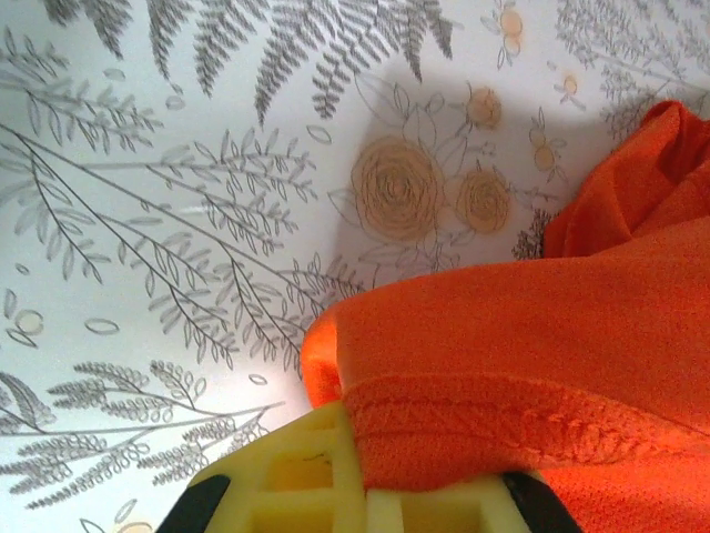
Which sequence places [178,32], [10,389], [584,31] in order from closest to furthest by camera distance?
[10,389], [178,32], [584,31]

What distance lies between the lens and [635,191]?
20.8cm

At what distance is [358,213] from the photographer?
0.508 feet

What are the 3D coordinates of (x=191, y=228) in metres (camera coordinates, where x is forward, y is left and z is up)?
(0.130, 0.051, 0.012)

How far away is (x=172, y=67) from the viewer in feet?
0.424

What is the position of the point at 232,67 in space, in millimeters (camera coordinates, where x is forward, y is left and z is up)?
(137, 40, 64)

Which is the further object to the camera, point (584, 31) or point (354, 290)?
point (584, 31)

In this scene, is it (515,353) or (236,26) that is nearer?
(515,353)

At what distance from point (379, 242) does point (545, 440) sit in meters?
0.103

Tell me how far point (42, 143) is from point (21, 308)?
0.044m

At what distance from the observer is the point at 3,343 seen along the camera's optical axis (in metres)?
0.109

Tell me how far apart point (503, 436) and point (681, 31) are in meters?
0.299

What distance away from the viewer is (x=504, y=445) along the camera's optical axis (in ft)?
0.207

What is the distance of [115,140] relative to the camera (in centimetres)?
12.2

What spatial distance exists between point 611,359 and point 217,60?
0.442 feet

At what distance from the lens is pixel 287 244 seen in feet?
0.469

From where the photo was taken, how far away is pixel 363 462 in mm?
64

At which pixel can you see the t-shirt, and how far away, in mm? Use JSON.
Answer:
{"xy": [521, 355], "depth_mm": 78}
